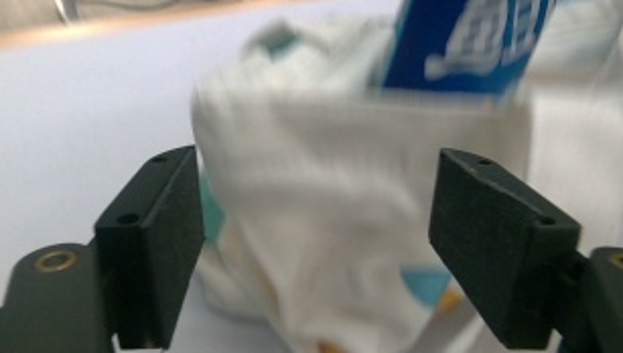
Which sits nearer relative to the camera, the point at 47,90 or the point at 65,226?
the point at 65,226

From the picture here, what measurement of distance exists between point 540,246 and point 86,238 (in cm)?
24.7

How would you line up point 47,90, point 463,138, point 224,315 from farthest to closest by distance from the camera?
point 47,90 > point 224,315 > point 463,138

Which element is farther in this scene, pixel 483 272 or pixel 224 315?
pixel 224 315

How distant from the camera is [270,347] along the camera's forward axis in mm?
228

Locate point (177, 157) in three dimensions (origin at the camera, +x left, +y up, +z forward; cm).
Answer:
(3.1, 0.4, 10.2)

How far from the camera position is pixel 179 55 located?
1.361 ft

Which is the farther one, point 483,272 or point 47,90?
point 47,90

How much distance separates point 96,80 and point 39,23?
5.195ft

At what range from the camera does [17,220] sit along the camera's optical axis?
9.97 inches

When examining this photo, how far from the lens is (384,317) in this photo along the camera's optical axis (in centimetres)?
20.3

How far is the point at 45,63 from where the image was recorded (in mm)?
369

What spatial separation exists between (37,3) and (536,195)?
2.105 meters

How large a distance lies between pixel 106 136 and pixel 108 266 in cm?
27.4

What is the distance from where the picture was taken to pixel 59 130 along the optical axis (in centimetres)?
31.4

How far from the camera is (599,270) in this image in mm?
71

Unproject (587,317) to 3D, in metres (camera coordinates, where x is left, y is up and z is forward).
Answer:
(-0.044, -0.022, 0.071)

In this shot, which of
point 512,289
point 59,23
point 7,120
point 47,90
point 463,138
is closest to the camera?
point 512,289

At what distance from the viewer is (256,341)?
0.751 ft

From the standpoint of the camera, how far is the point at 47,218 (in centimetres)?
25.8

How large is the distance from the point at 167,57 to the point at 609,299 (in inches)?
16.09

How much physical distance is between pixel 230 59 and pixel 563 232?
0.390 m

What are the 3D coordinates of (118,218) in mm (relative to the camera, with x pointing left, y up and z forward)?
(34, -7, 76)
